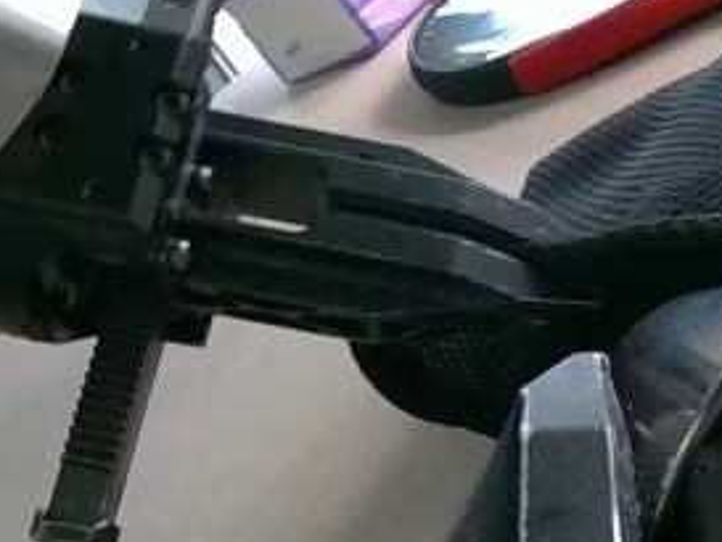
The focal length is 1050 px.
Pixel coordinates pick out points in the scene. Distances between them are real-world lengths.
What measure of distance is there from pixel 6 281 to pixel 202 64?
4.9 centimetres

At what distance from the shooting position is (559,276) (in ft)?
0.587

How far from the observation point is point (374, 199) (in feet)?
0.634

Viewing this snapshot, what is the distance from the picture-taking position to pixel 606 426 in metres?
0.069

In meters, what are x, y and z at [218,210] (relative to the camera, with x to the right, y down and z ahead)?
(-0.024, -0.011, 0.194)

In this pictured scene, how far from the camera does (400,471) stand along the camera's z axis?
0.271m

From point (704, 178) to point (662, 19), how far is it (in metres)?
0.163

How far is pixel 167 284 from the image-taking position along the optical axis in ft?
0.636

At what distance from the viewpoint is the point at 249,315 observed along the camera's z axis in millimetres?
207

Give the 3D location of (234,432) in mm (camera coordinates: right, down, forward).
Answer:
(-39, 52, 345)

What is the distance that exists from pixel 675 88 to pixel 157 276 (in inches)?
6.49

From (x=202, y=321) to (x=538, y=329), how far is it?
0.230 feet

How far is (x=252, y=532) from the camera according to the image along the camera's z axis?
0.293 metres

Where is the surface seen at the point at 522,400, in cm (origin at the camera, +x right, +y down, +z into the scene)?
(1.2, 0.9, 7.5)

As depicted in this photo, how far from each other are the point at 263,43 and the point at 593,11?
0.292 m

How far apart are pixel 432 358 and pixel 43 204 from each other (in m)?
0.073

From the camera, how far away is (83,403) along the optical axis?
201 millimetres

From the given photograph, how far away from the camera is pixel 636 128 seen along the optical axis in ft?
0.927
